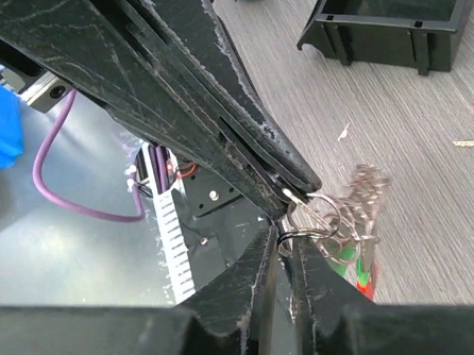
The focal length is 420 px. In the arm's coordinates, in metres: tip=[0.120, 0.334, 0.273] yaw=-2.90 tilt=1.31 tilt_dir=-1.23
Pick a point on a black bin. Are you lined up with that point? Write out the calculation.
Black bin: at (393, 3)
Spot straight below the gripper: (388, 322)
Offset right in the picture ≈ 0.040 m
Offset up in the picture ≈ 0.357 m
Picture right, in the arm's axes = (cos(yaw), sin(yaw)) = (cos(-2.90), sin(-2.90)) = (-0.971, -0.239)
Picture up, in the arm's axes = (-sin(yaw), cos(yaw)) = (0.239, -0.971)
Move = offset right × picture right + offset up × picture up = 0.040 × (-0.971, -0.239) + 0.357 × (0.239, -0.971) = (0.046, -0.356) m
New position = tip + move = (0.120, 0.334) + (0.046, -0.356) = (0.166, -0.022) m
Distance to move = √(0.046² + (-0.356)²) = 0.359 m
Lined up (within 0.02 m)? 0.359 ≥ 0.02, so no
